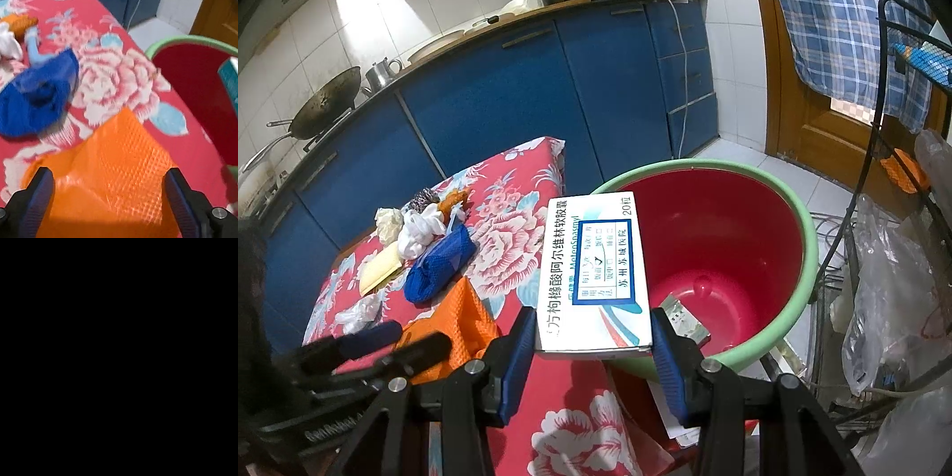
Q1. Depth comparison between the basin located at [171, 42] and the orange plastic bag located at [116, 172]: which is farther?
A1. The basin is the farther one.

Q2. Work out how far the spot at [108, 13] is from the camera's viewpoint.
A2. Somewhere near 11.7 inches.

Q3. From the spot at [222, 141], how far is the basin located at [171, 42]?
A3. approx 10.5 inches

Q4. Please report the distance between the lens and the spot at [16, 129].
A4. About 5.9 inches.

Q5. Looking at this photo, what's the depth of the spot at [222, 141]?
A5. About 17.6 inches.

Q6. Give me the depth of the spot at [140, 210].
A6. The depth is 4.3 inches.

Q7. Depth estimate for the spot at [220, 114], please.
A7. About 17.1 inches.

